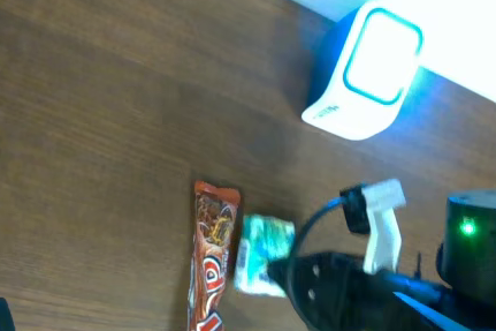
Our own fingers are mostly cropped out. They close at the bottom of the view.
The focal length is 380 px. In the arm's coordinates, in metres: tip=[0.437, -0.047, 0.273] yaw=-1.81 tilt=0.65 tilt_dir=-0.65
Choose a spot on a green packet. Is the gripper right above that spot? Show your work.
Green packet: at (266, 240)
Where the gripper would land: (114, 254)
Error right in the image ≈ 0.148 m
Error up in the image ≈ 0.014 m
Image right, in the arm's axes = (cos(yaw), sin(yaw)) = (cos(-1.81), sin(-1.81)) = (-0.237, -0.972)
Image up, in the arm's axes = (-sin(yaw), cos(yaw)) = (0.972, -0.237)
Move = error right × image right + error up × image up = 0.148 × (-0.237, -0.972) + 0.014 × (0.972, -0.237) = (-0.021, -0.147) m
Goal = tip + move = (0.437, -0.047) + (-0.021, -0.147) = (0.416, -0.194) m
Length of the move = √((-0.021)² + (-0.147)²) = 0.148 m
Lined up (within 0.02 m)? 0.148 ≥ 0.02, so no
